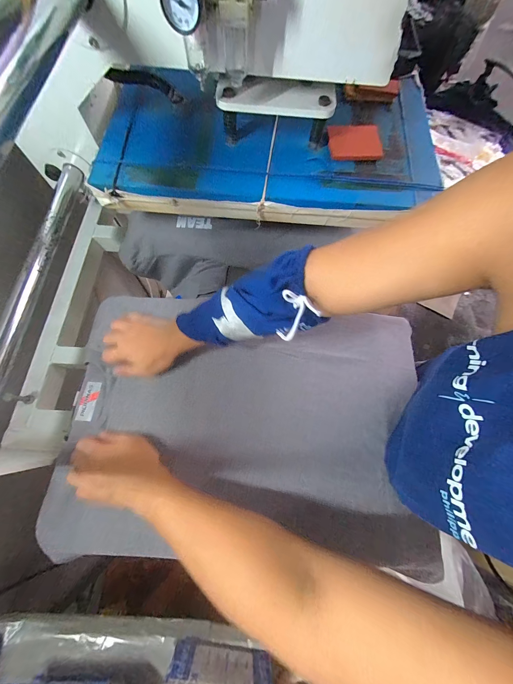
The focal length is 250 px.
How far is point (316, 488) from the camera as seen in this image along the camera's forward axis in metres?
0.381

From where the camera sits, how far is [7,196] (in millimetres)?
529

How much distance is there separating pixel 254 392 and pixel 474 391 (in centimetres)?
28.8

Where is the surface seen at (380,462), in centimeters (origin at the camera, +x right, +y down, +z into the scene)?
(19.6, 19.0, 39.5)

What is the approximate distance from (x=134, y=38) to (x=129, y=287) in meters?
0.897

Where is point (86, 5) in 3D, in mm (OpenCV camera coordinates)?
(-210, -414, 307)

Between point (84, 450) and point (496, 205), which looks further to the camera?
point (84, 450)

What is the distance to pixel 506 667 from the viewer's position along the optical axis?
14.3 centimetres

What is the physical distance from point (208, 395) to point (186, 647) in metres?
0.402

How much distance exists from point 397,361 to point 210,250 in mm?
449

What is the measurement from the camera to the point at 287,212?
436 millimetres

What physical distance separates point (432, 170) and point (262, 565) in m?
0.636

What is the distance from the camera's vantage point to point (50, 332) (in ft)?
1.936

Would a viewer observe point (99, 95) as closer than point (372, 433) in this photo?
No

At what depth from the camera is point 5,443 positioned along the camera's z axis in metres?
0.490

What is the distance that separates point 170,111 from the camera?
0.436 metres

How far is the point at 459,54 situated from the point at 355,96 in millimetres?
1599

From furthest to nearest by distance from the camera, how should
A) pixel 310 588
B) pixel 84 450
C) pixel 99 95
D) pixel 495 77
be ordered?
pixel 495 77, pixel 99 95, pixel 84 450, pixel 310 588

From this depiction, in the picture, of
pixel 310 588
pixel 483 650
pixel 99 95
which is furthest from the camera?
pixel 99 95

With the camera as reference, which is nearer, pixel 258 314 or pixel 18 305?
pixel 258 314

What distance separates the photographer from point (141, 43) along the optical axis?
1.104ft

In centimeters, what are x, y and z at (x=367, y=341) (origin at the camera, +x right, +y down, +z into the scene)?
(20.5, -0.1, 45.9)

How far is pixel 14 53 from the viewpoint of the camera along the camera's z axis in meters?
0.333
